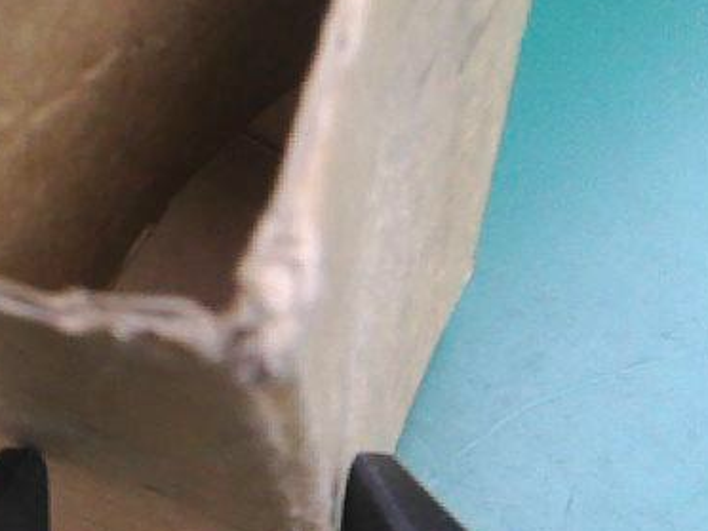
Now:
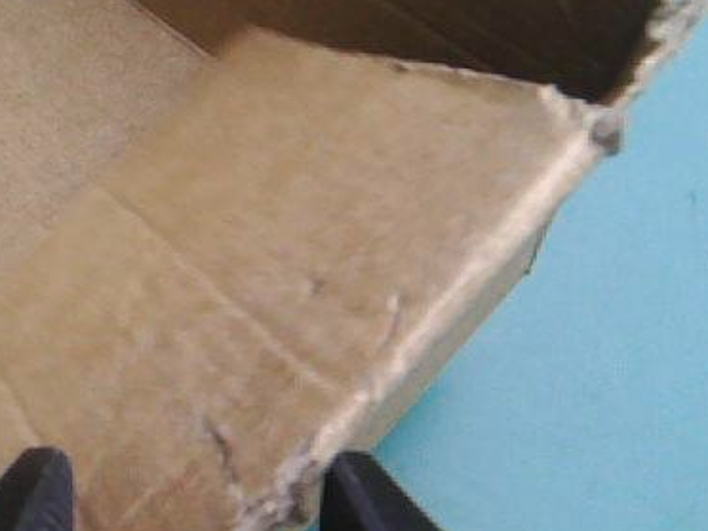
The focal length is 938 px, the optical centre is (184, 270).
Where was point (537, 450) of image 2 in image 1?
out of view
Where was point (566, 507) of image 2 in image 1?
out of view
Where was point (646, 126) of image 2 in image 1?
out of view
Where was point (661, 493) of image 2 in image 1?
out of view
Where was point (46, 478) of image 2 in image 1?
on the gripper
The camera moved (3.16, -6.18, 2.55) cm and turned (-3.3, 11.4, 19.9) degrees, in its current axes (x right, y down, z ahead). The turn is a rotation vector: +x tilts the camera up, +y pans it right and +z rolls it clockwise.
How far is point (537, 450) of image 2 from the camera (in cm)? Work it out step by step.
Same point in image 1: out of view, so can't triangulate
Estimated depth ≈ 24.6 cm
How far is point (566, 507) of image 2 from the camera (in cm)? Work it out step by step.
Same point in image 1: out of view, so can't triangulate
Estimated depth ≈ 24.1 cm
